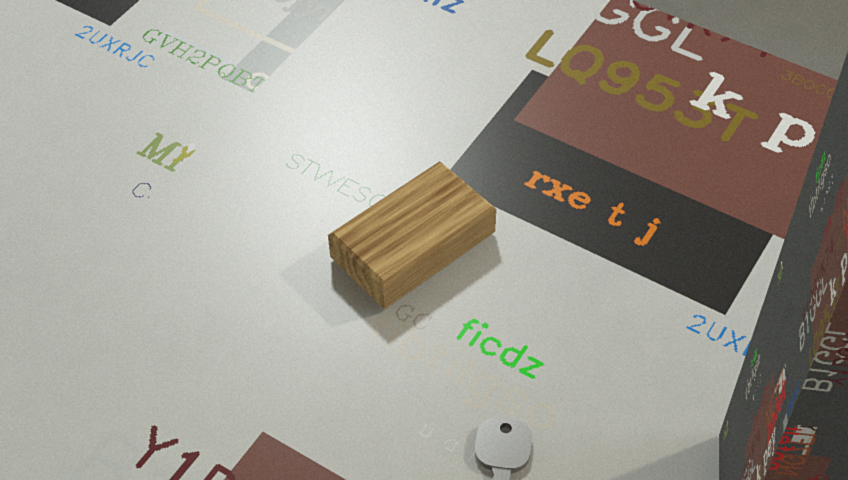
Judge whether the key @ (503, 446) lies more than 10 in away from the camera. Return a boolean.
true
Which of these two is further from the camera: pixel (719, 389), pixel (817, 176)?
pixel (719, 389)
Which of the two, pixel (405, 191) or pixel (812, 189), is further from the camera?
pixel (405, 191)
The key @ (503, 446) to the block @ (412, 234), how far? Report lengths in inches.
about 3.3 in
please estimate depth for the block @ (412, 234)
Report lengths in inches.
about 18.1 in
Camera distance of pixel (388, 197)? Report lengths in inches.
about 18.5 in
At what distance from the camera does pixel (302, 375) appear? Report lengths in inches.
about 17.4 in
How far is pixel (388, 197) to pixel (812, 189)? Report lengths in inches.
about 7.5 in
